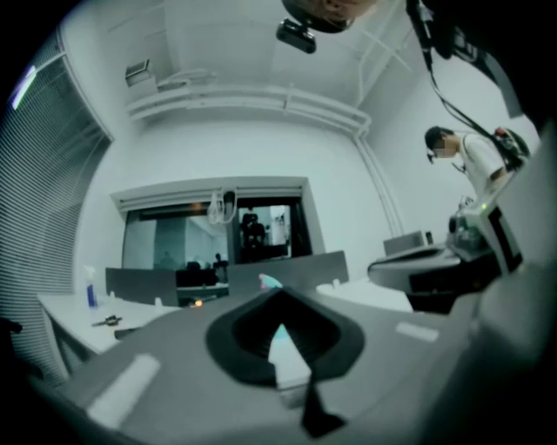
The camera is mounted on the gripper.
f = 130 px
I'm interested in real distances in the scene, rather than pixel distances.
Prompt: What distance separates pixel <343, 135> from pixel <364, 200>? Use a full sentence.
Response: Measured point to point, pixel <343, 135> and pixel <364, 200> are 4.2 feet apart.

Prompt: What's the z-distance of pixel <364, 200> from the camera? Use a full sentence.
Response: The camera sees pixel <364, 200> at a depth of 4.5 feet.

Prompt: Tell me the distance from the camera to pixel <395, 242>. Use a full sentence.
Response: The distance between the lens and pixel <395, 242> is 3.2 feet.

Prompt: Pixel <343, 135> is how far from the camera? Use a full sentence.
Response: The camera sees pixel <343, 135> at a depth of 6.0 feet.

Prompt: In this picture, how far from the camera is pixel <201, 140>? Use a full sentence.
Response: As far as I can tell, pixel <201, 140> is 3.8 feet from the camera.

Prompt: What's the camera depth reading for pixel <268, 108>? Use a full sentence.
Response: The camera is separated from pixel <268, 108> by 4.3 feet.

